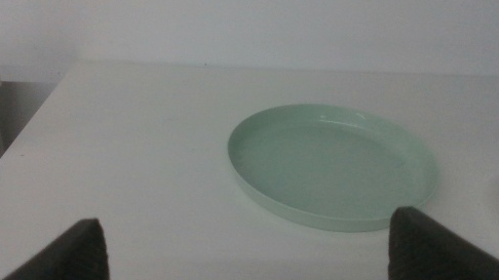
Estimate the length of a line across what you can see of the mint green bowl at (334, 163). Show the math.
Real size ≈ 18.1 cm
Edge pixels: (228, 147), (433, 188)
Apparent size = sqrt((433 - 228)^2 + (188 - 147)^2) = 209 px
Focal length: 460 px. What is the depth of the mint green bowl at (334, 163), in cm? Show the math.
Distance from the camera = focal length * real size / apparent size = 460 * 18.1 / 209 = 39.8 cm
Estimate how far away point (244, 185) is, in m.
0.379
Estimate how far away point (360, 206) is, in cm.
37.8
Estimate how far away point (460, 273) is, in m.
0.086
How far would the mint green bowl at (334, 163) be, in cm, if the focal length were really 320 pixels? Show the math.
Distance from the camera = focal length * real size / apparent size = 320 * 18.1 / 209 = 27.7 cm
